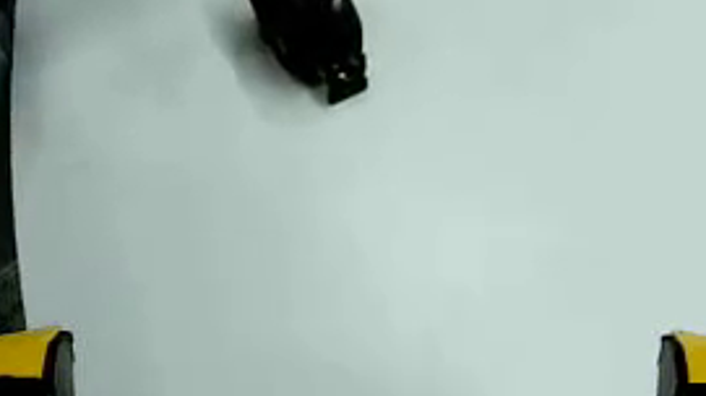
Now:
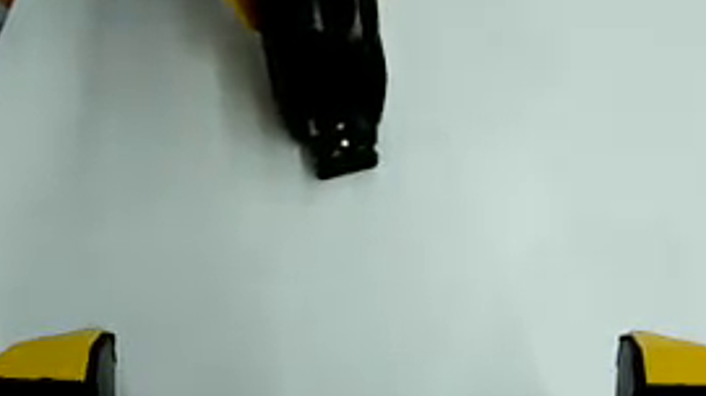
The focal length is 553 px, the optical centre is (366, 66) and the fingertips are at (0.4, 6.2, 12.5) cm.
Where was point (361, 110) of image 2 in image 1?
[351, 51]
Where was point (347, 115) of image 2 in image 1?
[341, 57]
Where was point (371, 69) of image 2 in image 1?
[350, 23]
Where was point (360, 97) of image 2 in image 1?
[348, 43]
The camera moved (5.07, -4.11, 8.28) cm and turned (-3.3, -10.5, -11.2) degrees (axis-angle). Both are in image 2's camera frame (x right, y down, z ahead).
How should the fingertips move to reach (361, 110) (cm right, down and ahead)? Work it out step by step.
In image 1: (351, 51)
Lens distortion: small
Without the rotation = (351, 51) rotated by (3.3, 10.5, 11.2) degrees = (459, 26)
Shift in x = 459 - 361 = 98 px
Pixels from centre = 459 - 366 = 93 px
Depth = (focal length * move right - pixels from centre * move ahead) / shift = (553 * 5.07 - 93 * 8.28) / 98 = (2803.71 - 770.04) / 98 = 2033.67 / 98 = 20.8 cm
Right of the camera = (x - centre x) * depth / focal length = (361 - 366) * 20.8 / 553 = -0.2 cm
Down from the camera = (y - centre y) * depth / focal length = (110 - 66) * 20.8 / 553 = 1.7 cm
Offset = (right, down, depth) - fingertips = (-0.2, 1.7, 20.8) - (0.4, 6.2, 12.5) = (-0.6, -4.5, 8.3) cm
Between the fingers? no
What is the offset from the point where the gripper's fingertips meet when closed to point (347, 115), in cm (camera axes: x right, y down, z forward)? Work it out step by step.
In image 1: (341, 57)
Lens distortion: small
Without the rotation = (341, 57) rotated by (3.3, 10.5, 11.2) degrees = (448, 30)
Shift in x = 448 - 347 = 101 px
Pixels from centre = 448 - 366 = 82 px
Depth = (focal length * move right - pixels from centre * move ahead) / shift = (553 * 5.07 - 82 * 8.28) / 101 = (2803.71 - 678.96) / 101 = 2124.75 / 101 = 21.0 cm
Right of the camera = (x - centre x) * depth / focal length = (347 - 366) * 21.0 / 553 = -0.7 cm
Down from the camera = (y - centre y) * depth / focal length = (115 - 66) * 21.0 / 553 = 1.9 cm
Offset = (right, down, depth) - fingertips = (-0.7, 1.9, 21.0) - (0.4, 6.2, 12.5) = (-1.1, -4.3, 8.5) cm
Between the fingers? no
